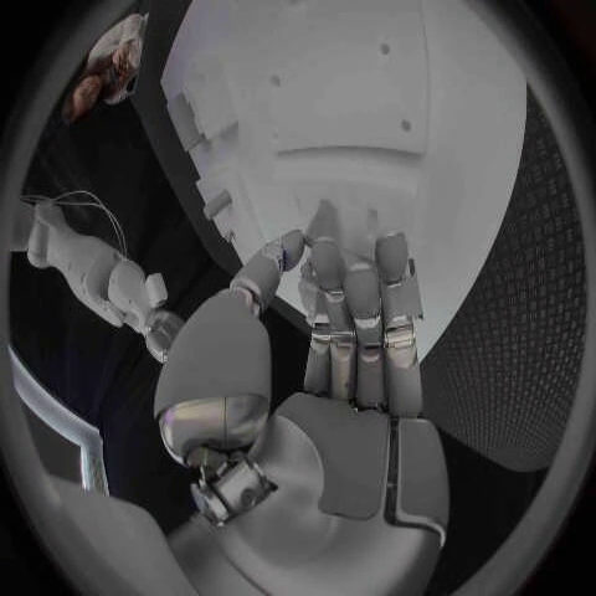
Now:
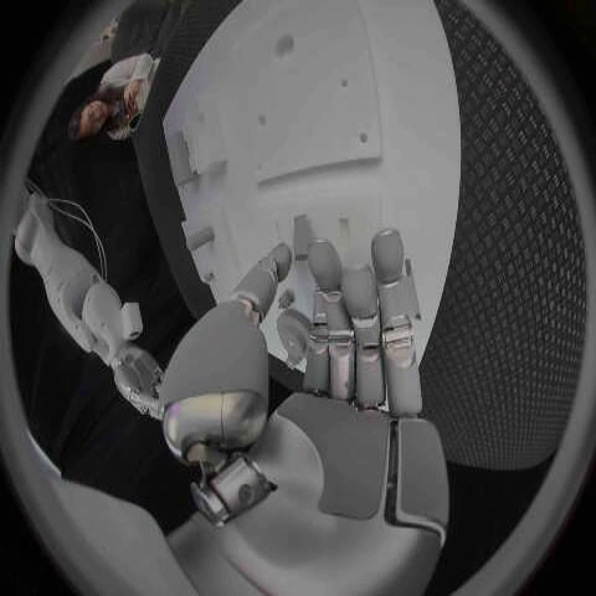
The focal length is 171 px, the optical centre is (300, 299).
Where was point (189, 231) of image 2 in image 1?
[205, 194]
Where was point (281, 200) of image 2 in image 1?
[303, 174]
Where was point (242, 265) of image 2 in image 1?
[263, 228]
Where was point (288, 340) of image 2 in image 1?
[309, 304]
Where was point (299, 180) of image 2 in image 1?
[324, 156]
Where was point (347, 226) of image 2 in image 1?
[376, 218]
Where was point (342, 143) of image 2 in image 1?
[378, 126]
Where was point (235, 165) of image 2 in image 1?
[248, 129]
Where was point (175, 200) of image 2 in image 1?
[186, 159]
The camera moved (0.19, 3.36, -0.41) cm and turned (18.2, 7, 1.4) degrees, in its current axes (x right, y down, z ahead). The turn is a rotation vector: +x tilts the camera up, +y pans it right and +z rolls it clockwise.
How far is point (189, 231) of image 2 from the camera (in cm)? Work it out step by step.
In image 1: (205, 194)
Lens distortion: too large to triangulate
Depth by eye ~ 24.9 cm
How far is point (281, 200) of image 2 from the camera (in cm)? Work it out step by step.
In image 1: (303, 174)
Lens distortion: too large to triangulate
Depth by eye ~ 14.2 cm
